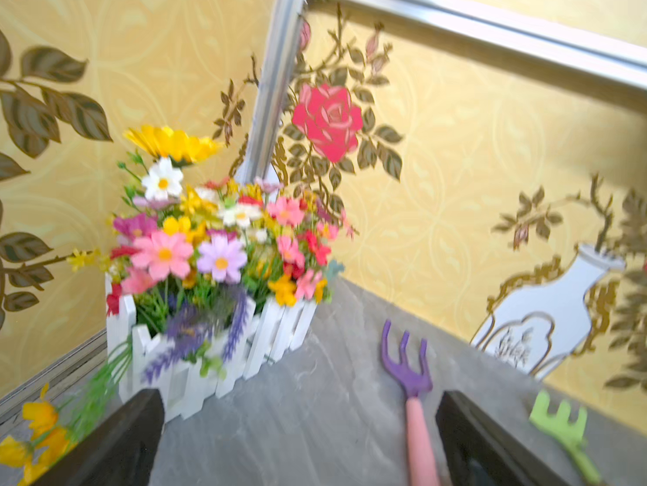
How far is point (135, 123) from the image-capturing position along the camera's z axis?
27.7 centimetres

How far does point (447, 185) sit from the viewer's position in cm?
48.2

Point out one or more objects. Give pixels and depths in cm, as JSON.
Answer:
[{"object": "purple fork", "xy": [406, 368], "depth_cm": 41.3}, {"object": "white flower box", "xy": [191, 381], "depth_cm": 23.9}]

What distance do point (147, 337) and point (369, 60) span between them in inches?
17.91

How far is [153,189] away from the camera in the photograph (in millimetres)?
211

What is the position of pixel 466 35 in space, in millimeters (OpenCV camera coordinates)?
(180, -247, 391)

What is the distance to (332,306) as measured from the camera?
47.9cm

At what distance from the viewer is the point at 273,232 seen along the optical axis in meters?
0.247

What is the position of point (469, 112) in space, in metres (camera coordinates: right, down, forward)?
(0.206, -0.176, 0.444)

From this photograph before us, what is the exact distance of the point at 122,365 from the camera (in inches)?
7.61

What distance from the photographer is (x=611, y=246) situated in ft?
1.491

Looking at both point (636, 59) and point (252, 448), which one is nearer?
point (252, 448)

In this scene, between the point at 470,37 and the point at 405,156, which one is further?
the point at 405,156

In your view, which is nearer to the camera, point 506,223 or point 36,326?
point 36,326

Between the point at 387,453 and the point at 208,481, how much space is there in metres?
0.179

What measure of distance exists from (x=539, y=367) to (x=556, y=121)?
373mm

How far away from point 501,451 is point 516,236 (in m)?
0.483

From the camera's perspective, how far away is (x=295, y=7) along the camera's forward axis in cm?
42.9
